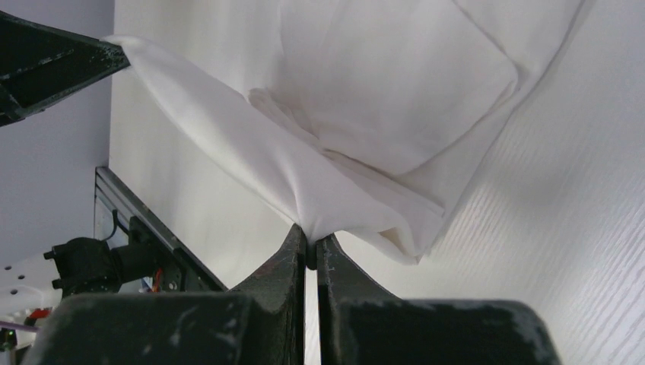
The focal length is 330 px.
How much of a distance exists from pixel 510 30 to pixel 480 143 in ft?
0.245

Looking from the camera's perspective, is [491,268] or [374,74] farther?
[374,74]

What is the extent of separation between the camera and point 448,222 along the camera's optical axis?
0.829 ft

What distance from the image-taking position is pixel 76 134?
69.0 centimetres

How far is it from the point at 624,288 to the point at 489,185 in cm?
9.4

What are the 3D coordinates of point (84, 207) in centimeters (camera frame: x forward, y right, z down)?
(76.4, -55.9, 5.3)

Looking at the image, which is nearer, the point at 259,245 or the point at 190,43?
the point at 259,245

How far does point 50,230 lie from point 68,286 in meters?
0.376

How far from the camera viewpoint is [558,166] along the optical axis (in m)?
0.205

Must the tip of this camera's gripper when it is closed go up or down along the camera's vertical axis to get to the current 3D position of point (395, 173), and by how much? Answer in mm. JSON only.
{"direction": "up", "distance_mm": 29}

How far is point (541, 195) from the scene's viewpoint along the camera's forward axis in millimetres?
212

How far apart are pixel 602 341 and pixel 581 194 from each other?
0.092 meters

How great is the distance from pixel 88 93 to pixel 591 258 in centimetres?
84.0

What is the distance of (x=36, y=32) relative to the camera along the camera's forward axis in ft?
0.720

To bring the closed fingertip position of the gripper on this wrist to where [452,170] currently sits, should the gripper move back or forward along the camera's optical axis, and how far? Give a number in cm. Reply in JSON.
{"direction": "forward", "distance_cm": 9.7}

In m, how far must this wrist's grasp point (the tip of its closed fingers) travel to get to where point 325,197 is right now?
0.021

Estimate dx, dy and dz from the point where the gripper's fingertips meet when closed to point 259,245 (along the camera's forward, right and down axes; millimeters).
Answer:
(253, -73, 54)

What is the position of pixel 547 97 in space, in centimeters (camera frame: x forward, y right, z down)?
(20.4, 14.1, -5.5)

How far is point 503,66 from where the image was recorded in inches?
8.55

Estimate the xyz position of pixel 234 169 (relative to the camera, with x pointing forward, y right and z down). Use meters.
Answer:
(0.157, -0.042, -0.007)

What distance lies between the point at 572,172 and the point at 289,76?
10.02 inches

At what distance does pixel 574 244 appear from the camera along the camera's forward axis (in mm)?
204

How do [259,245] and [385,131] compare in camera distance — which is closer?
[385,131]

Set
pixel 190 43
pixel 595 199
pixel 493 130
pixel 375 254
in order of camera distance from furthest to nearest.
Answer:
pixel 190 43 > pixel 375 254 > pixel 493 130 > pixel 595 199

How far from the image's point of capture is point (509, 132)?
0.220 meters

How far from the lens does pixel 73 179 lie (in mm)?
722

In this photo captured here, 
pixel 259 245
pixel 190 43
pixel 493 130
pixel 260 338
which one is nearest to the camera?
pixel 260 338
